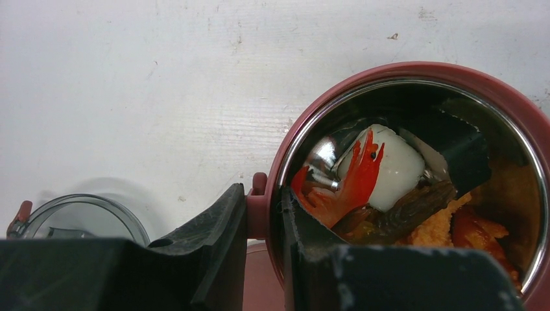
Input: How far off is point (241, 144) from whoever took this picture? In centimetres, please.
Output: Approx. 30.3cm.
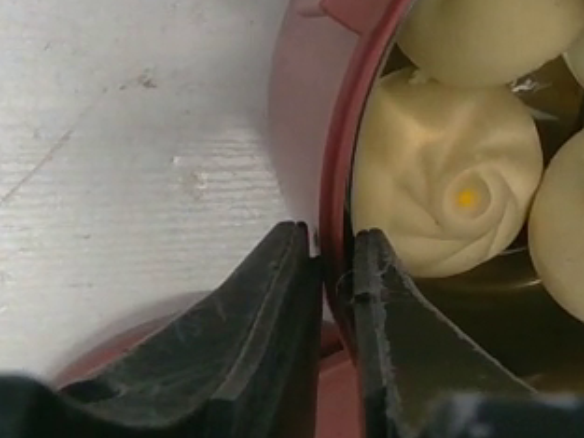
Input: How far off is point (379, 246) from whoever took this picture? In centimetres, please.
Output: Approx. 12.7cm.
